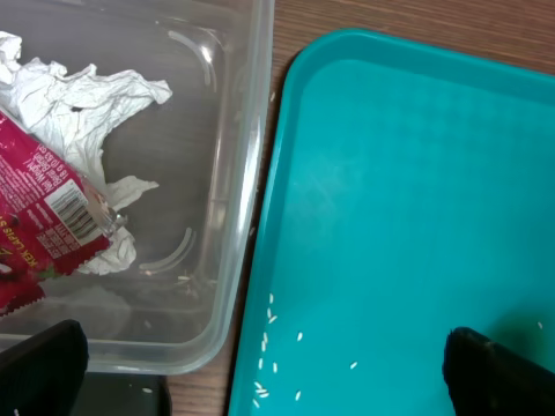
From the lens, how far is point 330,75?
25.3 cm

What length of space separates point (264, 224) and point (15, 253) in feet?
0.440

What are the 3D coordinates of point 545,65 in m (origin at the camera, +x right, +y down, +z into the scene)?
(0.201, -0.108, 0.286)

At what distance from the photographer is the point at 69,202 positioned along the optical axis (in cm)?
18.8

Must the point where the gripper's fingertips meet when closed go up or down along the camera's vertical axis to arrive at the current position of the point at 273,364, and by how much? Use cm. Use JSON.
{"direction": "down", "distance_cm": 7.0}

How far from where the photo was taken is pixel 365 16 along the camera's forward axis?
0.258 m

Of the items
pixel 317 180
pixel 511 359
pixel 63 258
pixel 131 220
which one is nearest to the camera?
pixel 511 359

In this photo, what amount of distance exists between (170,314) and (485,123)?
0.844 feet

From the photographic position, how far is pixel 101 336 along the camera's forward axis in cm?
22.3

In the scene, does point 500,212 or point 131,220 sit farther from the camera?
point 500,212

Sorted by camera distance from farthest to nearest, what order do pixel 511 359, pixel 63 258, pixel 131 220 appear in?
pixel 131 220 > pixel 63 258 > pixel 511 359

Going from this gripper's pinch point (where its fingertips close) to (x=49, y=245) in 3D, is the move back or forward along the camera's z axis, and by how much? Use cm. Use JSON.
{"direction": "forward", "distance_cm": 8.2}

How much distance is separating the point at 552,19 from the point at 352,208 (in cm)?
21.4

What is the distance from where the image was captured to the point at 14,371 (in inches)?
2.65

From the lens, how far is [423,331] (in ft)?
0.885

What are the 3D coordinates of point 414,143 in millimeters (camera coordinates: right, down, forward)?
(96, -45, 266)

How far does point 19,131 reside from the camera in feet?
0.602

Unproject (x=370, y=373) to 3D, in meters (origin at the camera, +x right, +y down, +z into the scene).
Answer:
(0.065, 0.116, 0.263)

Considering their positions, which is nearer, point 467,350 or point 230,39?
point 467,350

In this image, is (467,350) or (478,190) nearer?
(467,350)

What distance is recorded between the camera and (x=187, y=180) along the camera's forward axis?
23.4 cm

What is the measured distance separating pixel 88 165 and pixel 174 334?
0.378 feet

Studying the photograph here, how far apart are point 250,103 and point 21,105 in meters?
0.127

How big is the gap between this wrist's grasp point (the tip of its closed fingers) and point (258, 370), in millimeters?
169

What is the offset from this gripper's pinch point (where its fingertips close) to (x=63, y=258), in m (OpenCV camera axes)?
(-0.099, -0.010, 0.081)

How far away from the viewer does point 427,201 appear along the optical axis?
0.269 metres

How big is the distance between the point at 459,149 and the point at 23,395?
28.2 centimetres
